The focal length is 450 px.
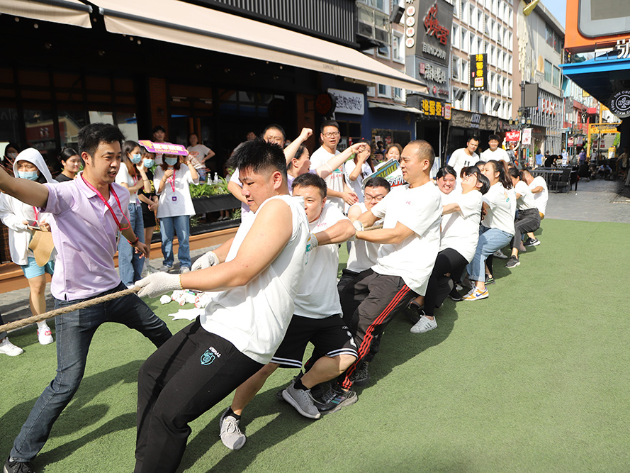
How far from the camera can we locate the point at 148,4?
25.1ft

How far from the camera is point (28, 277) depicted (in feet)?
13.8

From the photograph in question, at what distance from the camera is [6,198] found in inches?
167

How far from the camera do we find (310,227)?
326 centimetres

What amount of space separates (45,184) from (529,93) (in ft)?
122

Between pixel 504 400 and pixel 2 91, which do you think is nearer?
pixel 504 400

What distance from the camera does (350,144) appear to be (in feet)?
52.8

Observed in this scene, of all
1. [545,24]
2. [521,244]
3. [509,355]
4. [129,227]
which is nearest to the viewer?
[129,227]

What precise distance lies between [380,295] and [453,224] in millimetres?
1854

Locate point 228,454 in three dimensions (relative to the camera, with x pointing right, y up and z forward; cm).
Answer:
(-51, -128, 266)

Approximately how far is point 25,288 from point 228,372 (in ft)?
17.0

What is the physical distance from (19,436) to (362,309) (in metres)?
2.25

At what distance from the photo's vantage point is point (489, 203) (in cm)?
597

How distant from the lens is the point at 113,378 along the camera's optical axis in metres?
3.62

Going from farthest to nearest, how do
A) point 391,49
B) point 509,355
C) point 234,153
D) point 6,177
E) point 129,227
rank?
point 391,49 → point 509,355 → point 129,227 → point 234,153 → point 6,177

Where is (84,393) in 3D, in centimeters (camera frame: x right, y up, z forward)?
(-172, -118, 338)

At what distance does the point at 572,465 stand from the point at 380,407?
1149mm

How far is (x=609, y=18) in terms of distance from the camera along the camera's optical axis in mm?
14660

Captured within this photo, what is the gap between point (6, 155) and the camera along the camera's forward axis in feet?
25.4

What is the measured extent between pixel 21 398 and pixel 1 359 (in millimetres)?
880

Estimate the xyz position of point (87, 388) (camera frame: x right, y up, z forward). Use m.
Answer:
(-1.74, -1.16, 3.46)

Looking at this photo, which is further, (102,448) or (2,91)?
(2,91)

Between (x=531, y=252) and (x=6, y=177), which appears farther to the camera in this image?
(x=531, y=252)
